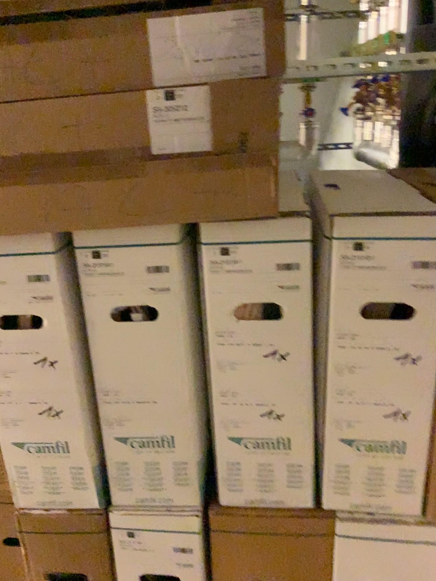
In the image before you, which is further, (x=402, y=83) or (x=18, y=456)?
(x=402, y=83)

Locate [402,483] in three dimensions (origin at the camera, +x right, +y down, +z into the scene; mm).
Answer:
(362, 377, 1101)

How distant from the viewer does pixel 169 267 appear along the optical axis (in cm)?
101

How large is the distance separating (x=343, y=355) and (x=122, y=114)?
0.58m

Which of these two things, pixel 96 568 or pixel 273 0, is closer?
pixel 273 0

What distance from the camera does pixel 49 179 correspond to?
90cm

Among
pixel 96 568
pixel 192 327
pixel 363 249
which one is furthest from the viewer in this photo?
pixel 96 568

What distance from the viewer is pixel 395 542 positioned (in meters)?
1.12

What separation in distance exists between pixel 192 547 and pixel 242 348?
47 centimetres

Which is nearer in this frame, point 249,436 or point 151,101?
point 151,101

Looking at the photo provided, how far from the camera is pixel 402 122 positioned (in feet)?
5.50

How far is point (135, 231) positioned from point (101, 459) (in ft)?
1.69

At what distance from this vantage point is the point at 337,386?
3.47 feet

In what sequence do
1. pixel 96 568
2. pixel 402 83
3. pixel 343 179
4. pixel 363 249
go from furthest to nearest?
pixel 402 83 > pixel 96 568 > pixel 343 179 > pixel 363 249

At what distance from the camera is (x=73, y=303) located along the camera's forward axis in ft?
3.43

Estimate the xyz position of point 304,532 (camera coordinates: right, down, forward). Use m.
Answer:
(0.18, 0.50, 1.15)

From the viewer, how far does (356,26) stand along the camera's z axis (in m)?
3.10

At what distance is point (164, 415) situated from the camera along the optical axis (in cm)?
111

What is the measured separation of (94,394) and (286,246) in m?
0.49

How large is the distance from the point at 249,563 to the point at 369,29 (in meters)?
2.83

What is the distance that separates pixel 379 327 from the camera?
1.01 metres

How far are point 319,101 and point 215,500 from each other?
2606 mm

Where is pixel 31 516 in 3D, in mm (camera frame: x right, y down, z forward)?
(-402, 489, 1199)
